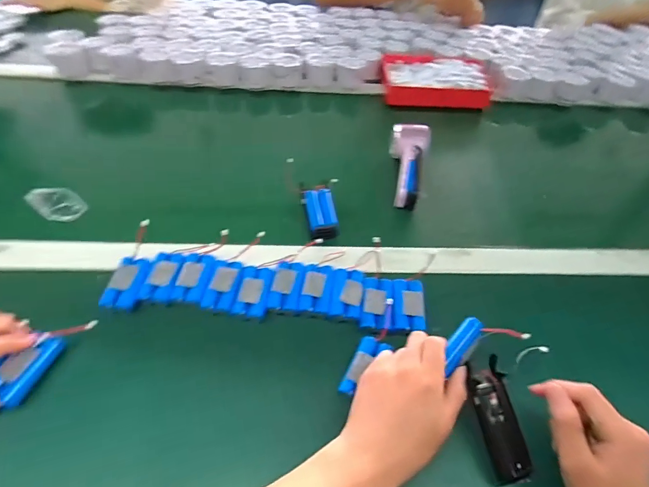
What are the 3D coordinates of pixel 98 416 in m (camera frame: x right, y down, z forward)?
(-0.229, 0.175, 0.415)

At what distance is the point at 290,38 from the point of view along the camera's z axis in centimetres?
82.6

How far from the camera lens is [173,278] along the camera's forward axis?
461 millimetres

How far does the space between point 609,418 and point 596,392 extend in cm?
2.0

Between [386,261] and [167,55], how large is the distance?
609 mm

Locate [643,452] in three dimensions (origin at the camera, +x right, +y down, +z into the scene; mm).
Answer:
(253, 165, 298)

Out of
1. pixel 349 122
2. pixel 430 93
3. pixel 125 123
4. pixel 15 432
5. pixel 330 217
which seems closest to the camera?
pixel 15 432

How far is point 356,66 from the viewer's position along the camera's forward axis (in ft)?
2.458

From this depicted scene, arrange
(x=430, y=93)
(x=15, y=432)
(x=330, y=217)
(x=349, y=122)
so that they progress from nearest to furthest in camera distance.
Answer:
(x=15, y=432), (x=330, y=217), (x=430, y=93), (x=349, y=122)

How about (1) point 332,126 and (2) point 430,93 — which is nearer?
(2) point 430,93

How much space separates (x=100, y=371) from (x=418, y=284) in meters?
0.368

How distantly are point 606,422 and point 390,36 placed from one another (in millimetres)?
819

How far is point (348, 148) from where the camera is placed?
0.887m

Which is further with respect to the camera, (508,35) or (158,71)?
(508,35)

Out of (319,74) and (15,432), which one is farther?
(319,74)

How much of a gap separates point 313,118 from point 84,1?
0.741m

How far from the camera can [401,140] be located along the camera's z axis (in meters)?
0.610

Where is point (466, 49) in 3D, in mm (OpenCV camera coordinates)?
(328, -448, 845)

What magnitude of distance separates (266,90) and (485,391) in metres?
0.671

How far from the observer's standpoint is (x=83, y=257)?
0.557 metres

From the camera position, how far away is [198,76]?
0.728 metres

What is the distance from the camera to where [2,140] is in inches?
42.23

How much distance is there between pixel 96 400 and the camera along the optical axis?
420mm
